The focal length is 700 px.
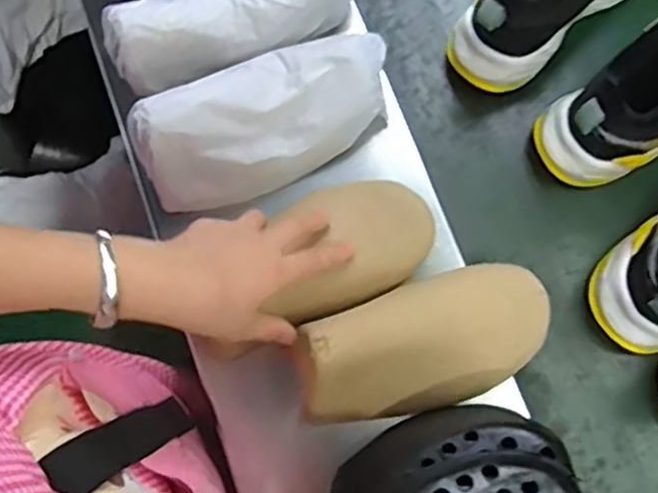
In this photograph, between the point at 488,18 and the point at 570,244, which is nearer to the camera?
the point at 488,18

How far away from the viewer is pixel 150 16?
0.550 m

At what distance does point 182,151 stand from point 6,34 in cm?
56.4

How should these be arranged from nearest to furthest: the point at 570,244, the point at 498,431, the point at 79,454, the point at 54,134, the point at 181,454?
the point at 79,454 → the point at 498,431 → the point at 181,454 → the point at 570,244 → the point at 54,134

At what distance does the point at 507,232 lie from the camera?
62.2cm

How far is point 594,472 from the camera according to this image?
1.857ft

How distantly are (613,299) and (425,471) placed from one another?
233 millimetres

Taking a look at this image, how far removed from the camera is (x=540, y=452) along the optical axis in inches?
17.02

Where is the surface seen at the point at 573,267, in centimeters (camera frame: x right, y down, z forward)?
(21.5, 1.9, 61.8)

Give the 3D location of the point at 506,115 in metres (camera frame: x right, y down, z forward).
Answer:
(0.163, -0.120, 0.646)

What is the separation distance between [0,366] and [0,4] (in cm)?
71.0

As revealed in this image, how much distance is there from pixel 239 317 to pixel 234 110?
187 millimetres

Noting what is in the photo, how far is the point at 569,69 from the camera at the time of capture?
0.663 meters

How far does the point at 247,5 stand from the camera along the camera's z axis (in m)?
0.573

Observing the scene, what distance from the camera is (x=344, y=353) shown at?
49.8cm

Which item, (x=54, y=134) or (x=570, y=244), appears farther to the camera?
(x=54, y=134)

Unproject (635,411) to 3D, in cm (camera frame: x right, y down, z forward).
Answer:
(25.3, 13.6, 57.8)

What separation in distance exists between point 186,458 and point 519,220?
0.345 m

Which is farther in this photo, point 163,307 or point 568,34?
point 568,34

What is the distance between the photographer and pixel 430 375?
532mm

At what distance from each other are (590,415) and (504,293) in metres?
0.138

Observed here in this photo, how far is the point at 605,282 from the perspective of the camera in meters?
0.571

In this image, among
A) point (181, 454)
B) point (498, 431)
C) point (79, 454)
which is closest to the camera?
point (79, 454)
